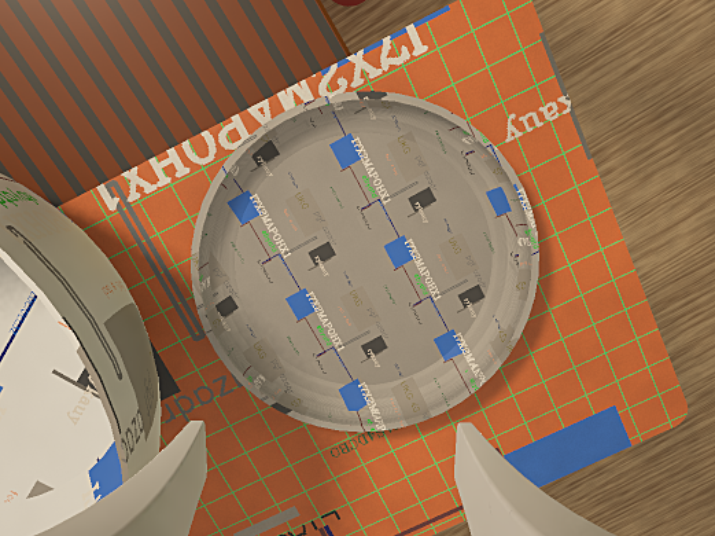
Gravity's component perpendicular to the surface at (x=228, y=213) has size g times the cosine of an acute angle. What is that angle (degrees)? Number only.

32

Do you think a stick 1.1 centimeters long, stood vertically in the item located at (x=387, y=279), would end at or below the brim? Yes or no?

Yes

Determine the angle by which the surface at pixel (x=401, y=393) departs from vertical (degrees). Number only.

59

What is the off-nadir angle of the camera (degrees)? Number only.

13

